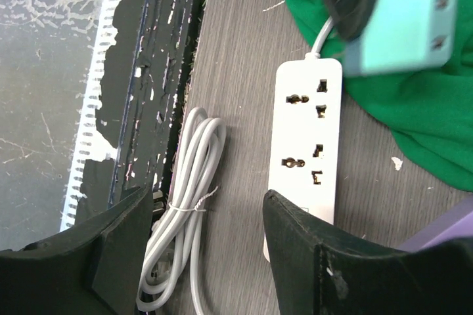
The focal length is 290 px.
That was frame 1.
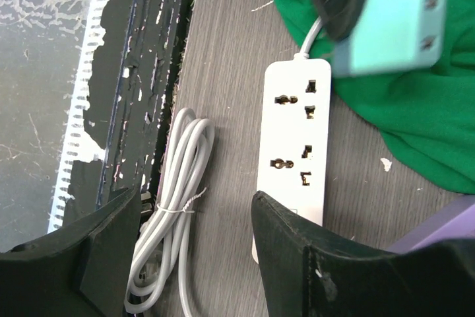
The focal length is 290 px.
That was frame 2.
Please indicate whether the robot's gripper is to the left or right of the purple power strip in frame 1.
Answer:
left
